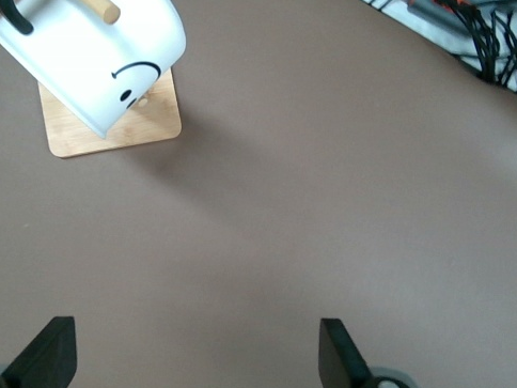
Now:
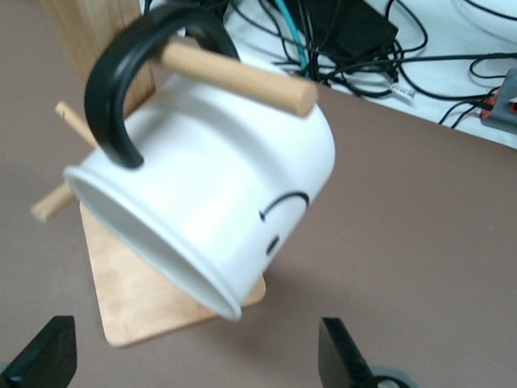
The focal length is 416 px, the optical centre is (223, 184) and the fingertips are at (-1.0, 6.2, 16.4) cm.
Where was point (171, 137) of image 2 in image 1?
[54, 13]
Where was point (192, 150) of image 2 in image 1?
[67, 24]
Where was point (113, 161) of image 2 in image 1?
[13, 27]
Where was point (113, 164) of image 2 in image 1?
[13, 28]
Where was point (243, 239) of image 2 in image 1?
[99, 90]
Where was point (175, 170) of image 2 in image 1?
[54, 38]
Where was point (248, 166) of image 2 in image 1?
[106, 40]
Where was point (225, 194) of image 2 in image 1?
[88, 58]
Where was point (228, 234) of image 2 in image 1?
[88, 85]
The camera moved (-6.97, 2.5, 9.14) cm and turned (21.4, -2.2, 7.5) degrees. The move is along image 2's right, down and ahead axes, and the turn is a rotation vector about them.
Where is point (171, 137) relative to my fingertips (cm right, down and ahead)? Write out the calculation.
Match in image 1: (54, 13)
Lens distortion: small
With the camera's turn undone = (54, 13) rotated by (-21.4, 2.2, -7.5) degrees = (73, 198)
Shift in x = 73 - 171 = -98 px
Pixels from centre = 73 - 223 = -150 px
Depth = (focal length * move right - pixels from centre * move ahead) / shift = (416 * (-6.97) - (-150) * 9.14) / (-98) = (-2899.52 - (-1371)) / (-98) = -1528.52 / (-98) = 15.6 cm
Right of the camera = (x - centre x) * depth / focal length = (171 - 223) * 15.6 / 416 = -1.9 cm
Down from the camera = (y - centre y) * depth / focal length = (137 - 184) * 15.6 / 416 = -1.8 cm
From the fingertips = (right, down, depth) - fingertips = (-1.9, -1.8, 15.6) - (-1.0, 6.2, 16.4) = (-0.9, -8.0, -0.8) cm
Would the fingertips close on that exact spot? no
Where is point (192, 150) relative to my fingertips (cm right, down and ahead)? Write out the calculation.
Match in image 1: (67, 24)
Lens distortion: small
With the camera's turn undone = (67, 24) rotated by (-21.4, 2.2, -7.5) degrees = (85, 206)
Shift in x = 85 - 192 = -107 px
Pixels from centre = 85 - 223 = -138 px
Depth = (focal length * move right - pixels from centre * move ahead) / shift = (416 * (-6.97) - (-138) * 9.14) / (-107) = (-2899.52 - (-1261.32)) / (-107) = -1638.2 / (-107) = 15.3 cm
Right of the camera = (x - centre x) * depth / focal length = (192 - 223) * 15.3 / 416 = -1.1 cm
Down from the camera = (y - centre y) * depth / focal length = (150 - 184) * 15.3 / 416 = -1.3 cm
From the fingertips = (right, down, depth) - fingertips = (-1.1, -1.3, 15.3) - (-1.0, 6.2, 16.4) = (-0.1, -7.5, -1.1) cm
Would the fingertips close on that exact spot? no
